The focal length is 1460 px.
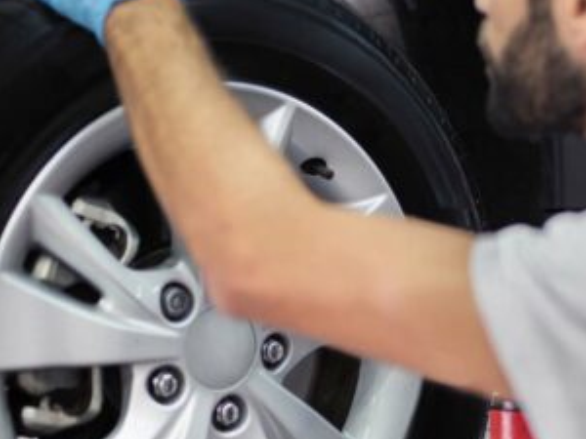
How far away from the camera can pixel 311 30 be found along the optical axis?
5.06 feet

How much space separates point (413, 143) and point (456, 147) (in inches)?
3.3

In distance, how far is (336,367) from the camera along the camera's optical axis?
5.59 feet

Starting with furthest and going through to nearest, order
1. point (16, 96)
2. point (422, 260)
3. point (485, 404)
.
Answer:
point (485, 404) → point (16, 96) → point (422, 260)

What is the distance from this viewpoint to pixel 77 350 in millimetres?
1448

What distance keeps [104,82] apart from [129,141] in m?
0.09

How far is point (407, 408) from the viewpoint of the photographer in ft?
5.39

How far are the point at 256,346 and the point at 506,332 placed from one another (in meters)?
0.61

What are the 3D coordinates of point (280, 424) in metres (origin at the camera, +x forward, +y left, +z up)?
(1.56, 0.01, -0.22)

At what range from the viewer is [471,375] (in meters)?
1.02

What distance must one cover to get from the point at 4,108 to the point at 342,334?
517 millimetres

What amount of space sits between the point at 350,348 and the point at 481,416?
0.65 meters

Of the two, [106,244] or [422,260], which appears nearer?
[422,260]

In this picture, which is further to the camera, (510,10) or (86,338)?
(86,338)

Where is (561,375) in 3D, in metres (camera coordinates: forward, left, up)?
(0.94, -0.17, -0.10)

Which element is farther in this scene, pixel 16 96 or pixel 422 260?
pixel 16 96

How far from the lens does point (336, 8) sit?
5.20ft

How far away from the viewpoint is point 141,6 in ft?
4.34

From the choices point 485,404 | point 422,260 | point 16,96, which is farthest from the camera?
point 485,404

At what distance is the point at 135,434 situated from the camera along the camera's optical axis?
149 cm

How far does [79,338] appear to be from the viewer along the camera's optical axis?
4.74 ft

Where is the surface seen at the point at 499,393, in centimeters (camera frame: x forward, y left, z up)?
(107, -15, -13)

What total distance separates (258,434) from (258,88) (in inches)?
14.3
